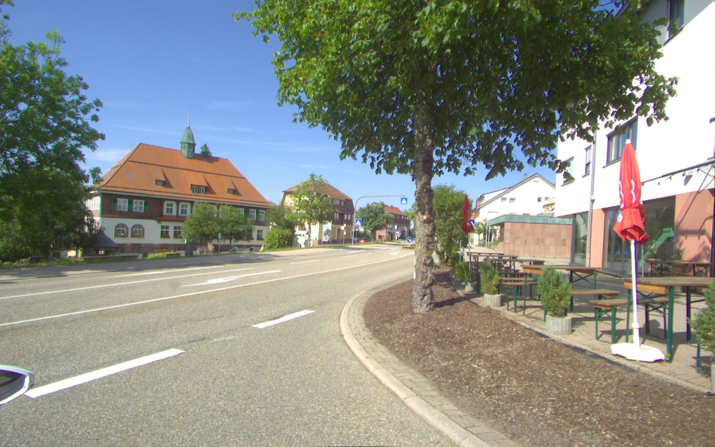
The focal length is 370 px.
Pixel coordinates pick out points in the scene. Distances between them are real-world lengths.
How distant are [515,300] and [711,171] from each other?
608 centimetres

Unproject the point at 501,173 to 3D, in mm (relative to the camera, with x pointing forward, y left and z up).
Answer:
(7289, -2865, 1092)

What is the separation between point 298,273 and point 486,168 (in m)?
8.46

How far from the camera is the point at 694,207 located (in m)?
9.29

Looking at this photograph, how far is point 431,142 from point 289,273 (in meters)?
9.12

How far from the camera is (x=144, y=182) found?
187 ft

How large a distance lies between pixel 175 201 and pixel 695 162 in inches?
2475

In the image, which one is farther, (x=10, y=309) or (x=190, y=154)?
(x=190, y=154)

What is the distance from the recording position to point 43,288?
31.0 ft

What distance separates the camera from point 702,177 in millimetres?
9055

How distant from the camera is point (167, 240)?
5842 centimetres

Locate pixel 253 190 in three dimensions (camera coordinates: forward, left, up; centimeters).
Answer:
(7068, 2013, 739)

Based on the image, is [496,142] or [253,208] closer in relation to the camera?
[496,142]

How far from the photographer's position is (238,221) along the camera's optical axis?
57.0m

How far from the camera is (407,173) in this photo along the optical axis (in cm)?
757

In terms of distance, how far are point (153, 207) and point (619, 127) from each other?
203 ft

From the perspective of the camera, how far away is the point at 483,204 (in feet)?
215

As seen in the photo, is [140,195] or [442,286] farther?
[140,195]

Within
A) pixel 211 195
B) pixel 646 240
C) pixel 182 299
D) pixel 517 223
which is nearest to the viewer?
pixel 646 240

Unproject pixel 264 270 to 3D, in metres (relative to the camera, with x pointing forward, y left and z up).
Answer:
(14.70, 3.78, -1.56)

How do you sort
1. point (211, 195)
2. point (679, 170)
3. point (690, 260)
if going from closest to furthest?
point (690, 260), point (679, 170), point (211, 195)

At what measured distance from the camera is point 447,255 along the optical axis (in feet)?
53.4

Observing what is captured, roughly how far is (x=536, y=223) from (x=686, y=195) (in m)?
22.9
